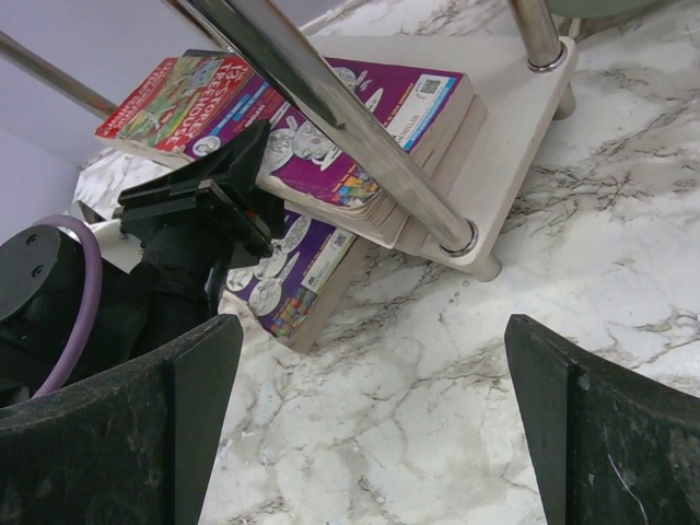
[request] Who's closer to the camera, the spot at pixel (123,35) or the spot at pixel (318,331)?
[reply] The spot at pixel (318,331).
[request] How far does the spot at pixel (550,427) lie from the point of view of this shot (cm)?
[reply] 10.5 centimeters.
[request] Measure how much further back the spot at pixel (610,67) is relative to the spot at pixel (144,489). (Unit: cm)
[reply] 29.7 centimeters.
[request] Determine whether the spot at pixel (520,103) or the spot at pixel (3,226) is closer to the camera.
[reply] The spot at pixel (520,103).
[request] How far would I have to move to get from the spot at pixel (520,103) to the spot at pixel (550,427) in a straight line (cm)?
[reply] 30.5 centimeters.
